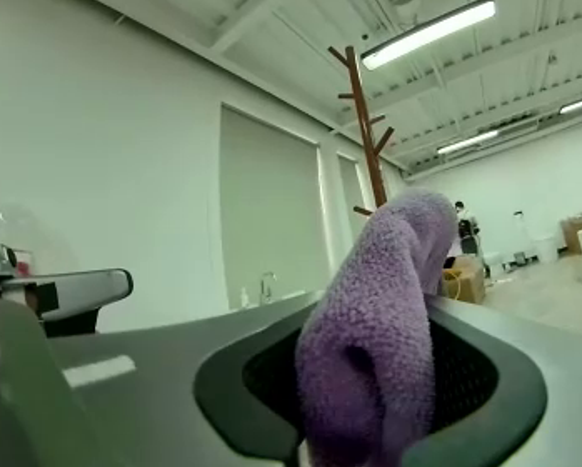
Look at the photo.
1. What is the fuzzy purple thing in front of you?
A cloth
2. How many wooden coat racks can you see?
One
3. Is the cloth seen at (371, 337) further away from the camera than the spot at pixel (160, 210)? Yes or no?
no
4. Which is further into the scene, the spot at pixel (157, 247) or the spot at pixel (547, 217)? Reply in plain English.
The more distant is the spot at pixel (547, 217).
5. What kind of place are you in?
You are in a large indoor room with white walls and a high ceiling with long lights.
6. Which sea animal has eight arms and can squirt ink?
An octopus
7. What distance is the spot at pixel (199, 220) from the camera at? Reply in plain English.
About 1.75 m from the camera.
8. Checking: how far is the cloth seen at (371, 337) from the spot at pixel (547, 217)? Reply in plain English.
Roughly 5.24 m.
